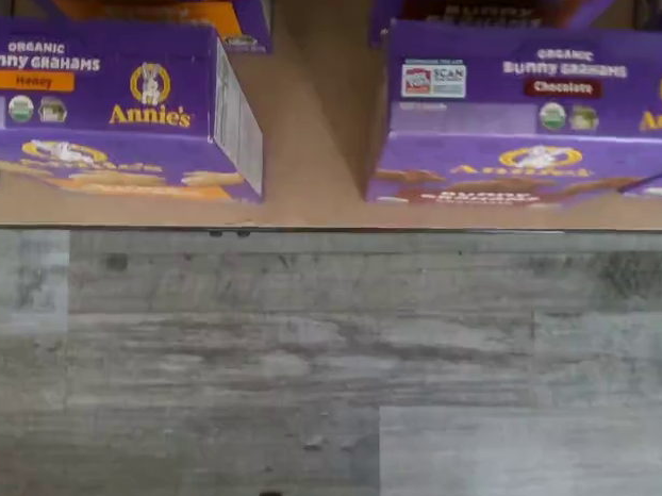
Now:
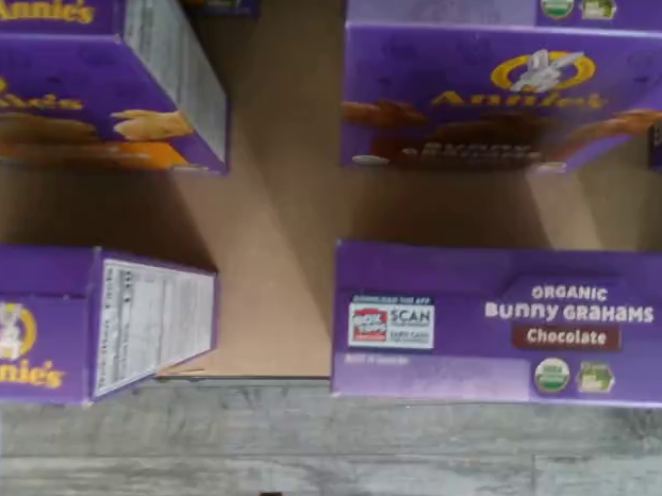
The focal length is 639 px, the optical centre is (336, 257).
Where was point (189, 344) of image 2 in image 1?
[251, 174]
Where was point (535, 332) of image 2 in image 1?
[540, 83]
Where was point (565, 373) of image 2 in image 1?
[562, 114]
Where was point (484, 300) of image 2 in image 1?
[503, 60]
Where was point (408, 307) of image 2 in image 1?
[446, 66]
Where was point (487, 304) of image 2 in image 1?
[505, 63]
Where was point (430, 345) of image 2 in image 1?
[463, 95]
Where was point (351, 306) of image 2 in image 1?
[404, 66]
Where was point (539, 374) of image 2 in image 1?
[543, 115]
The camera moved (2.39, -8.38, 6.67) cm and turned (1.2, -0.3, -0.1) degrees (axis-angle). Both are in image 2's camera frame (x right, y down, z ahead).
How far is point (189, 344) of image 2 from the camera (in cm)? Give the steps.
Same point in image 1: (251, 174)
Lens distortion: small
Without the rotation = (251, 174) rotated by (-1.2, 0.3, 0.1) degrees = (255, 187)
Parallax in y = 187 − 344 = -157 px
Pixels from centre = 187 − 257 = -70 px
Depth = (focal length × move down − pixels from centre × move ahead) / parallax = (639 × (-8.38) − (-70) × 6.67) / (-157) = (-5354.82 − (-466.9)) / (-157) = -4887.92 / (-157) = 31.1 cm
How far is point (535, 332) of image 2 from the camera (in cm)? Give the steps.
Same point in image 1: (540, 83)
Lens distortion: small
Without the rotation = (540, 83) rotated by (-1.2, 0.3, 0.1) degrees = (543, 97)
Parallax in y = 97 − 332 = -235 px
Pixels from centre = 97 − 257 = -160 px
Depth = (focal length × move down − pixels from centre × move ahead) / parallax = (639 × (-8.38) − (-160) × 6.67) / (-235) = (-5354.82 − (-1067.2)) / (-235) = -4287.62 / (-235) = 18.2 cm
